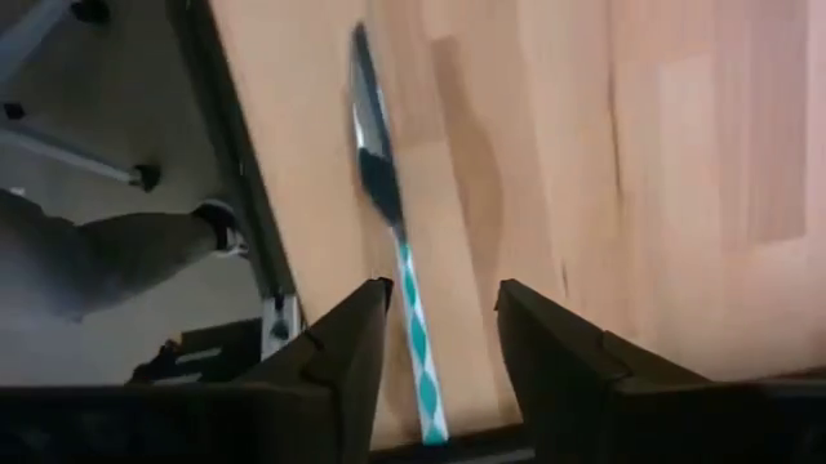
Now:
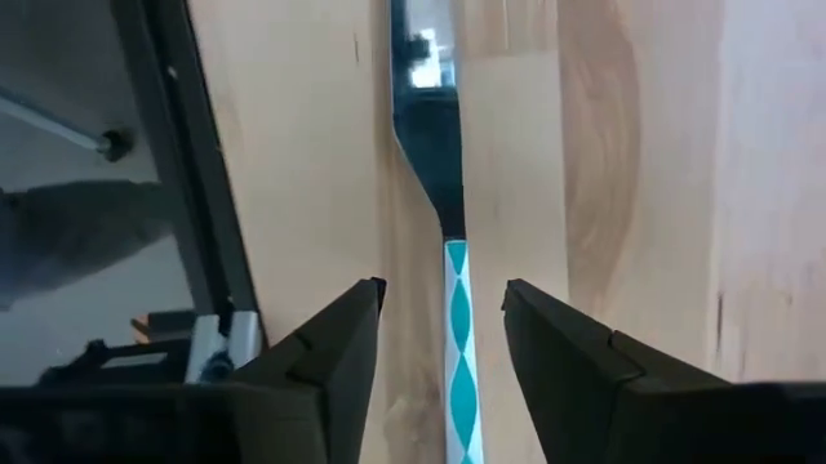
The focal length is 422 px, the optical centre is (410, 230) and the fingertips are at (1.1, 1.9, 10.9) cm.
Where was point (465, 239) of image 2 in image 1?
[409, 244]
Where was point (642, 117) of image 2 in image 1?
[499, 170]
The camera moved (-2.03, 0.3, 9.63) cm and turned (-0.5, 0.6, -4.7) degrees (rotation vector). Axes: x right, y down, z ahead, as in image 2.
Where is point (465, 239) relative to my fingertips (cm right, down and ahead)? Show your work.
In image 1: (409, 244)
Lens distortion: small
Corrected for the turn = (409, 244) rotated by (0.5, -0.6, 4.7) degrees = (404, 240)
Disparity in x = 404 - 465 = -61 px
Pixels from centre = 404 - 410 = -6 px
Depth = (focal length × move right - pixels from centre × move ahead) / disparity = (422 × (-2.03) - (-6) × 9.63) / (-61) = (-856.66 - (-57.78)) / (-61) = -798.88 / (-61) = 13.1 cm
Right of the camera = (x - centre x) × depth / focal length = (465 - 410) × 13.1 / 422 = 1.7 cm
Down from the camera = (y - centre y) × depth / focal length = (239 - 230) × 13.1 / 422 = 0.3 cm
From the fingertips = (right, down, depth) - fingertips = (1.7, 0.3, 13.1) - (1.1, 1.9, 10.9) = (0.6, -1.6, 2.2) cm
Between the fingers? no
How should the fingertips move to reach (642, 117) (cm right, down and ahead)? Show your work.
In image 1: (499, 170)
Lens distortion: small
Corrected for the turn = (499, 170) rotated by (0.5, -0.6, 4.7) degrees = (499, 174)
Disparity in x = 499 - 642 = -143 px
Pixels from centre = 499 - 410 = 89 px
Depth = (focal length × move right - pixels from centre × move ahead) / disparity = (422 × (-2.03) - 89 × 9.63) / (-143) = (-856.66 - 857.07) / (-143) = -1713.73 / (-143) = 12.0 cm
Right of the camera = (x - centre x) × depth / focal length = (642 - 410) × 12.0 / 422 = 6.6 cm
Down from the camera = (y - centre y) × depth / focal length = (117 - 230) × 12.0 / 422 = -3.2 cm
From the fingertips = (right, down, depth) - fingertips = (6.6, -3.2, 12.0) - (1.1, 1.9, 10.9) = (5.5, -5.1, 1.1) cm
Between the fingers? no
